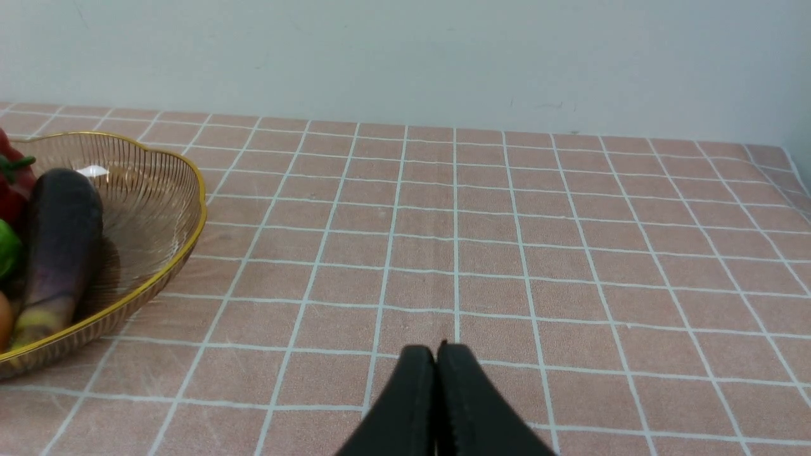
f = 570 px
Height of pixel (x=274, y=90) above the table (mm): 30
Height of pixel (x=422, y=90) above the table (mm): 41
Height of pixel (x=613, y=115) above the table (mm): 25
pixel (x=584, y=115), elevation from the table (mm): 23
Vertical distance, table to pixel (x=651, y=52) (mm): 95
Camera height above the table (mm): 281
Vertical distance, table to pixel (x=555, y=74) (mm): 67
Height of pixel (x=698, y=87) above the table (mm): 62
